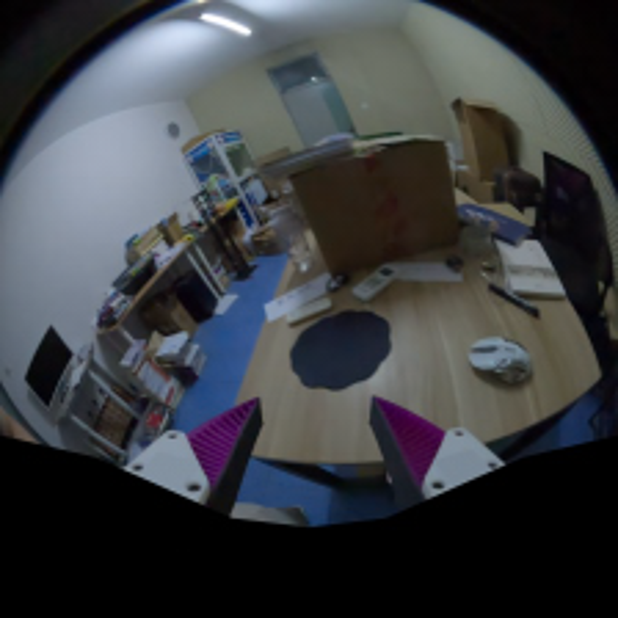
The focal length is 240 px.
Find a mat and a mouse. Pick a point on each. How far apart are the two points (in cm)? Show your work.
Mat: pixel (343, 349), depth ≈ 48.4 cm
Mouse: pixel (500, 357), depth ≈ 28.6 cm
Offset across the image ≈ 23.6 cm
Depth offset = 48.4 - 28.6 = 19.8 cm
Distance = √(offset across the image² + depth offset²) = √(23.6² + 19.8²) = 30.8 cm
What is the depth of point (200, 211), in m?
2.302
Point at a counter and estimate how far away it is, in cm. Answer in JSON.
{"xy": [415, 346], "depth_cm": 42.1}
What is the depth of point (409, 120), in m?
2.463
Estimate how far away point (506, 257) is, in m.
0.449
